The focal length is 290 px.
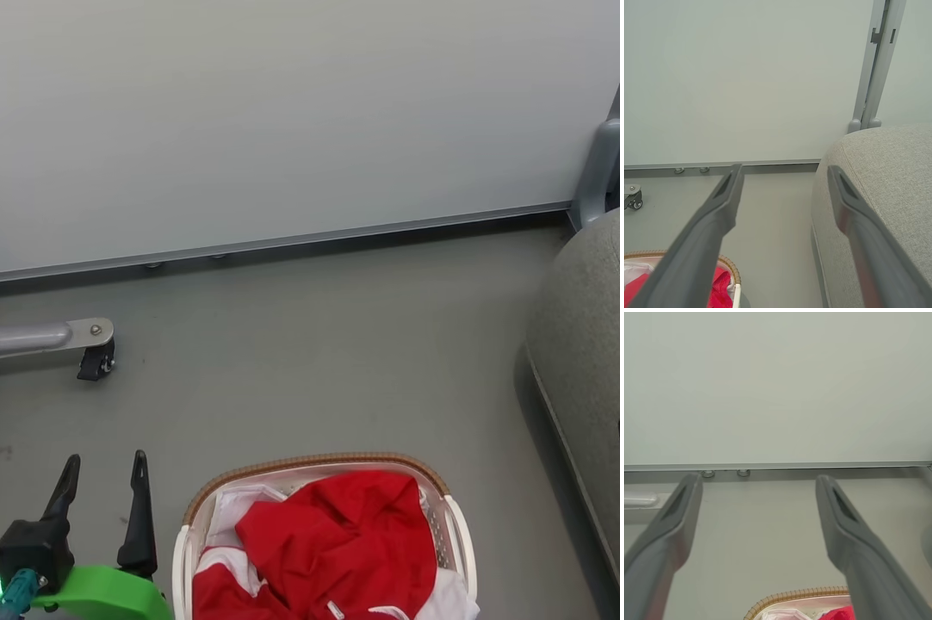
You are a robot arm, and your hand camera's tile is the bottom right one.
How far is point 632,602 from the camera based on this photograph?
0.06 meters

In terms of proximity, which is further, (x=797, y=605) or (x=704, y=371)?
(x=704, y=371)

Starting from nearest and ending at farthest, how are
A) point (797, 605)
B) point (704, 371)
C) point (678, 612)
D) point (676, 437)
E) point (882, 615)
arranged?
point (882, 615) → point (797, 605) → point (678, 612) → point (704, 371) → point (676, 437)

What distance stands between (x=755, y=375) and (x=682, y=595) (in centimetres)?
47.1

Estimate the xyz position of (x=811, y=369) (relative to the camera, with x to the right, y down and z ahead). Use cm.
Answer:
(7.2, -21.0, 62.1)

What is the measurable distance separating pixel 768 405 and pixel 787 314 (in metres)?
0.19

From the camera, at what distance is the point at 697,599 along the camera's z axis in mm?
524

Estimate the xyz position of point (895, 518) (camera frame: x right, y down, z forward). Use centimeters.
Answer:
(30.6, 13.7, 76.8)

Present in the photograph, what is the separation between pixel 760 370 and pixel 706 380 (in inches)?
4.61

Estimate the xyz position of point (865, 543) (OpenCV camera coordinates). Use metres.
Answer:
(0.024, 0.021, 0.080)

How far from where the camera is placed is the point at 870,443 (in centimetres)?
78.2

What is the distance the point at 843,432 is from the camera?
74.3 centimetres

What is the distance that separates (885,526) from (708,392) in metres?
0.54

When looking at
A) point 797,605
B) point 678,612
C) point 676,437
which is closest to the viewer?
point 797,605

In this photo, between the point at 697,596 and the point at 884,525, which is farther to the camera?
the point at 884,525

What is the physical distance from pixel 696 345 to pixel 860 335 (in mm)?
335

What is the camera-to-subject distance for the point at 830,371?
0.63 metres

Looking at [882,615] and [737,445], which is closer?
[882,615]

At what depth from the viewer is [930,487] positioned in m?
0.89

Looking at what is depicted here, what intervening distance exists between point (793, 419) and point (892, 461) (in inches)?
13.43

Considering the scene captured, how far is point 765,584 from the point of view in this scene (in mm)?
568

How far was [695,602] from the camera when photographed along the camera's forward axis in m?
0.52

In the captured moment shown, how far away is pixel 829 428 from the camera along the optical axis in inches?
28.63
